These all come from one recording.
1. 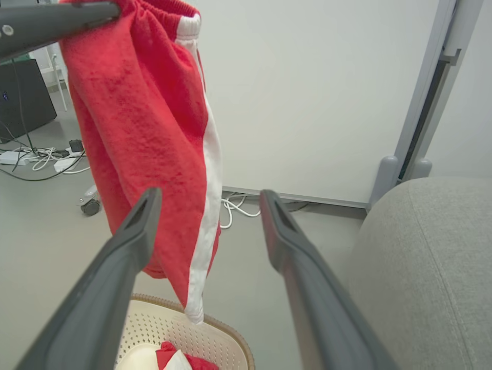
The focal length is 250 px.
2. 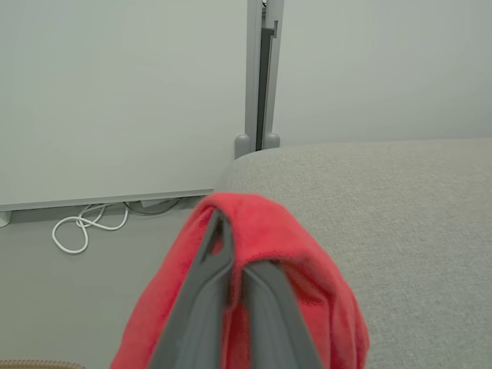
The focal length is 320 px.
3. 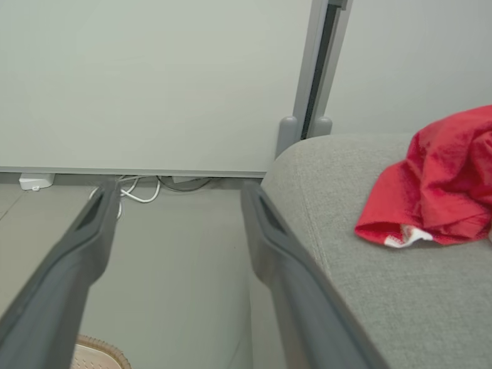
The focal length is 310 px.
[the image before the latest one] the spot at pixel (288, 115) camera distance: 79.0 centimeters.
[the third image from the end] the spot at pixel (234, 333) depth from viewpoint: 38.9 centimeters.
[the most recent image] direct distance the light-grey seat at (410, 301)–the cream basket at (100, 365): 37.3 centimeters.
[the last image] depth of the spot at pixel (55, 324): 5.6 centimeters.
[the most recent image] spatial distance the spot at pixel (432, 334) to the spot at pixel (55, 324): 24.0 centimeters.
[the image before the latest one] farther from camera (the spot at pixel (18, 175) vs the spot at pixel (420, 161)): The spot at pixel (18, 175).
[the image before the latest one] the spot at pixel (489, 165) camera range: 44.1 centimeters.
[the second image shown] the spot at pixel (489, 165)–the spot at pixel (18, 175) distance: 95.8 centimeters.
